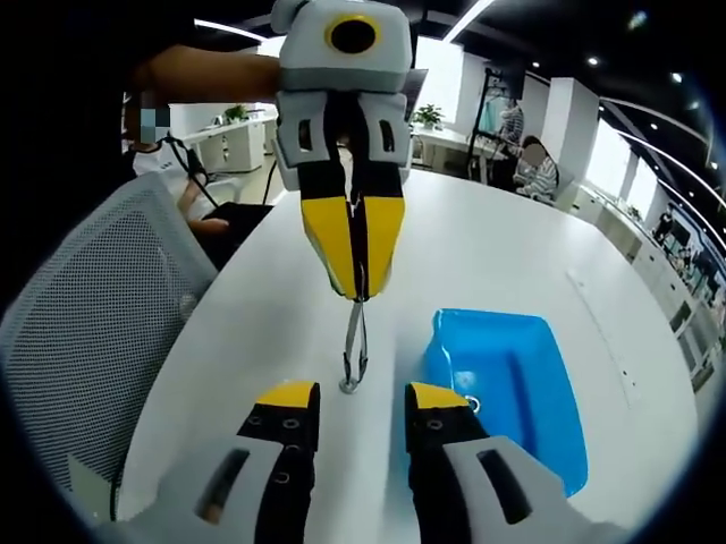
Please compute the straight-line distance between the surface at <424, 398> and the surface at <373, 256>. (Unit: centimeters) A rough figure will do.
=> roughly 7 centimeters
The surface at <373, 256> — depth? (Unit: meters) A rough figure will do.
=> roughly 0.11 meters
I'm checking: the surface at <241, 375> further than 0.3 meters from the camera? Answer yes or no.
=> no
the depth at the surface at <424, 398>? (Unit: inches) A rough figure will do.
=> roughly 4 inches
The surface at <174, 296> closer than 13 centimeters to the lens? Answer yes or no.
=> no
